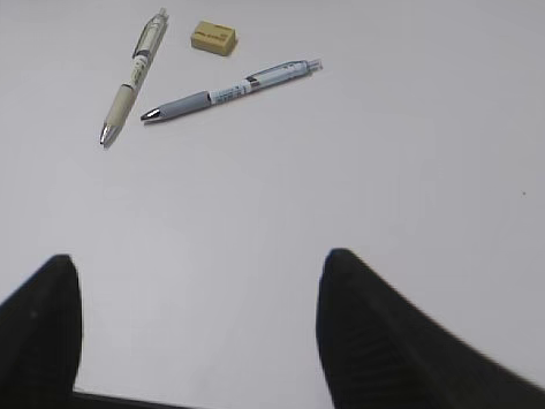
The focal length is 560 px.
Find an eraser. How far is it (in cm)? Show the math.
Pixel: (212, 36)
Opposite edges: (194, 33), (236, 44)
Span in the image = √((236 - 194)² + (44 - 33)²) = 43 px
Physical span ≈ 3.5 cm
Depth = focal length × physical span / span in the image = 560 × 3.5 / 43 = 45.6 cm
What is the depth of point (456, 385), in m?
0.072
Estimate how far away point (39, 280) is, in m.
0.104
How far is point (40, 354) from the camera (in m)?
0.095
